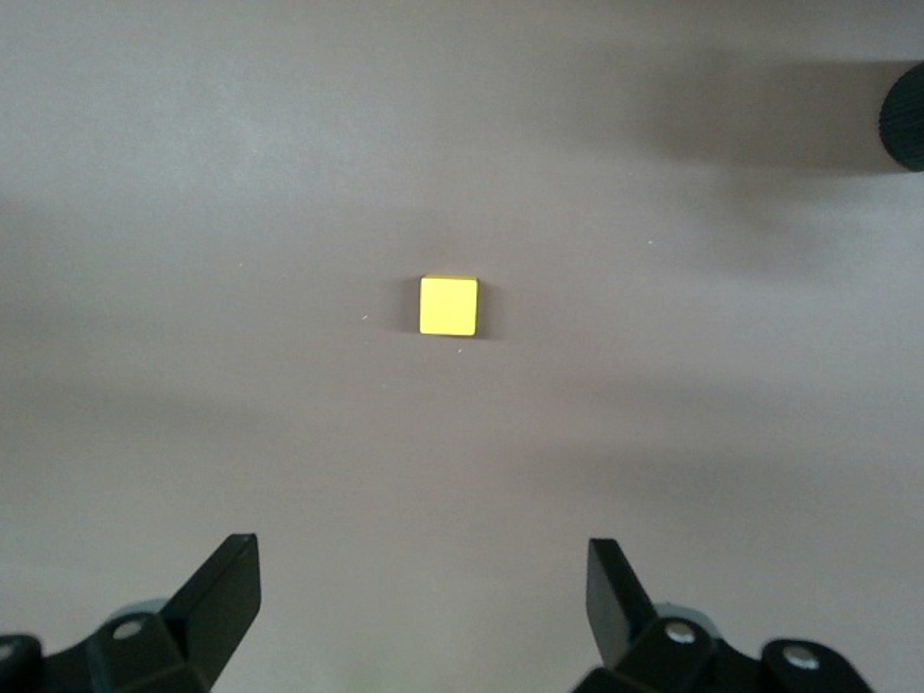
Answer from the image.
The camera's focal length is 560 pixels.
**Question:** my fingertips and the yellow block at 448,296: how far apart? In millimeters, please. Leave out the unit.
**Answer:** 354

